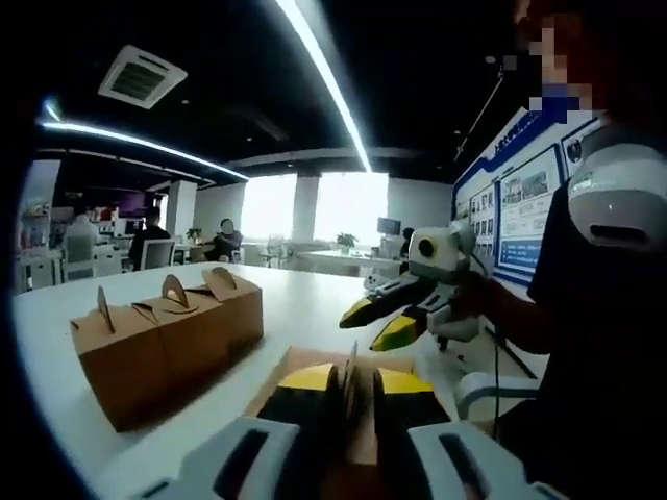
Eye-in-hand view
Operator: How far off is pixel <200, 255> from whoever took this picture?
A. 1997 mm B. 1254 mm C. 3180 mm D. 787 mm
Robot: C
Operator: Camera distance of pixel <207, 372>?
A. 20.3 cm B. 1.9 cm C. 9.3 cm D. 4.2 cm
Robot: A
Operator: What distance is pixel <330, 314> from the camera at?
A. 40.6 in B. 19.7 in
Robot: B
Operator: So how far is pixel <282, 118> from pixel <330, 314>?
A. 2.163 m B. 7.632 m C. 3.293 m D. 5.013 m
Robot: C
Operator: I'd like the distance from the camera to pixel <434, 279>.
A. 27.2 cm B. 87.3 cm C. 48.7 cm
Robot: A
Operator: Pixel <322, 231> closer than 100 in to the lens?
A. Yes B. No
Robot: B
